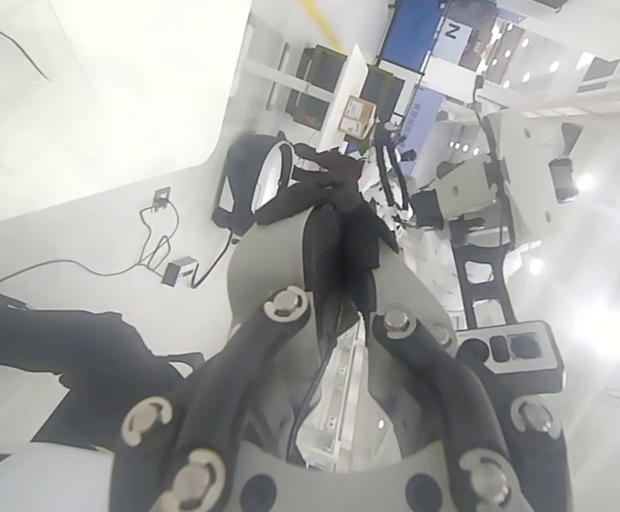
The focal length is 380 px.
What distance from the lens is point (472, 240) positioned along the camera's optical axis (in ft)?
0.771

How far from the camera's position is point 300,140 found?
348.8cm

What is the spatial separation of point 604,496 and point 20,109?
5.754 m

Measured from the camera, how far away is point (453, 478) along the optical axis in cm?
6.4

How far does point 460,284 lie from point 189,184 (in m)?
1.936

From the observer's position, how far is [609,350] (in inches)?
173.04

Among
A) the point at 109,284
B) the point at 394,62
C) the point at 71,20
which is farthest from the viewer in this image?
the point at 394,62

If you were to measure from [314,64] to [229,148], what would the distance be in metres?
1.077

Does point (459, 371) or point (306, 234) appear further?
point (306, 234)

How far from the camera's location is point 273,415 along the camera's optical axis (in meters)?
0.088

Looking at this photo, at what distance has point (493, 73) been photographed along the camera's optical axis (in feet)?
19.532

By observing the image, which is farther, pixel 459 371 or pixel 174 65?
pixel 174 65

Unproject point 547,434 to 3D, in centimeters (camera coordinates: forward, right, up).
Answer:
(7.0, 4.4, -3.3)

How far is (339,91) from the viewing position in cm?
189.1

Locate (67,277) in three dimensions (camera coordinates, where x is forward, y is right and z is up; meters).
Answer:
(1.505, -0.858, -0.066)

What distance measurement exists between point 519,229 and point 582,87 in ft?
22.329

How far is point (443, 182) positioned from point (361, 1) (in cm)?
446.2

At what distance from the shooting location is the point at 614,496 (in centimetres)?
398.5

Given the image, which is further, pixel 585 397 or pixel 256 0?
pixel 585 397

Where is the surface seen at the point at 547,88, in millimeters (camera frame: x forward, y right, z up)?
(5781, 3985, 2812)

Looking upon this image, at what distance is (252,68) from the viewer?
204.0cm

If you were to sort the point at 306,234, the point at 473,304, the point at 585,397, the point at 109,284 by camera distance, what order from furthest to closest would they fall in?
the point at 585,397 > the point at 109,284 > the point at 473,304 > the point at 306,234

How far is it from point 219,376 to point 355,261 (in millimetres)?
48
